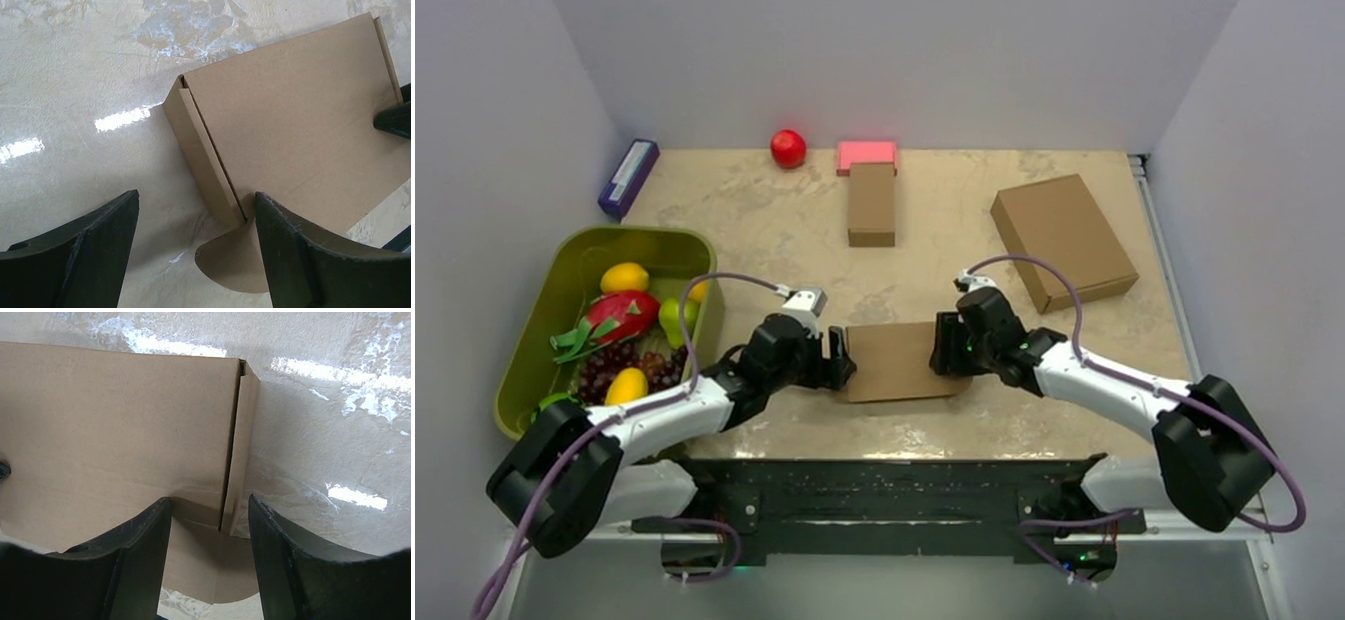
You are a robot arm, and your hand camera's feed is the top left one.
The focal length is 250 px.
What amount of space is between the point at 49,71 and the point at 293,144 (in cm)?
16.3

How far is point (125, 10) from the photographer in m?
0.175

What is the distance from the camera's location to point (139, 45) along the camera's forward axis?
17.8cm

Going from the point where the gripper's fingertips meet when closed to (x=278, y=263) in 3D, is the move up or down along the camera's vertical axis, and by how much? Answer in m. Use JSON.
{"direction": "down", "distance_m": 0.019}

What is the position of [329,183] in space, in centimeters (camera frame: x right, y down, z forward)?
(8.5, 1.9, 17.6)

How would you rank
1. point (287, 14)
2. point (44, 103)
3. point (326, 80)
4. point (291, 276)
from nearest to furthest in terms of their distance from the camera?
point (291, 276), point (44, 103), point (326, 80), point (287, 14)

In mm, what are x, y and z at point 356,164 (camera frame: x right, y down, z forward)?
(111, 6, 187)

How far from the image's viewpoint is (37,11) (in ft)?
0.508

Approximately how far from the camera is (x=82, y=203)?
0.163 metres

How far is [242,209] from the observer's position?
148 mm

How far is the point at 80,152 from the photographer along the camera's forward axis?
0.533 feet

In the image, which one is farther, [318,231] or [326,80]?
[326,80]

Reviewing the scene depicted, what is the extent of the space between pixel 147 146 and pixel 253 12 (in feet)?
0.487

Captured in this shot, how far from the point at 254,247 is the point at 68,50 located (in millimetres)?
171

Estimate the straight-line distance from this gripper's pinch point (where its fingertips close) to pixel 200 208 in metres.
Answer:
0.048

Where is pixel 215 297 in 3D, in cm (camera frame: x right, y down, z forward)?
(0.5, 11.3, 19.7)

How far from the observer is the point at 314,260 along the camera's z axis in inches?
2.66

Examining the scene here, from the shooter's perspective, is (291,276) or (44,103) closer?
(291,276)

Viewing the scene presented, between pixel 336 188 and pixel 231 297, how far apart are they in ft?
0.396

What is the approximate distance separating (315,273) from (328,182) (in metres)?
0.123

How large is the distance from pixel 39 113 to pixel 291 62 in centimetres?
16.5

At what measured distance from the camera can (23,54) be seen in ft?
0.498

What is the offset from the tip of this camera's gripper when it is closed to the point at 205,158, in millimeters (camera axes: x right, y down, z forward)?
(6, -23, 1)

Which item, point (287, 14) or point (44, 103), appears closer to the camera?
point (44, 103)

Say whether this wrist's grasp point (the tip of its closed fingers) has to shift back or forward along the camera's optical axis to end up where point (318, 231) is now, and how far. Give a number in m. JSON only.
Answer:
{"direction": "back", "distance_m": 0.060}

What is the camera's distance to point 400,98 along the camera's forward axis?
0.211 meters

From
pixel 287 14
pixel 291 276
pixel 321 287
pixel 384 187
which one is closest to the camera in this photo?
pixel 321 287
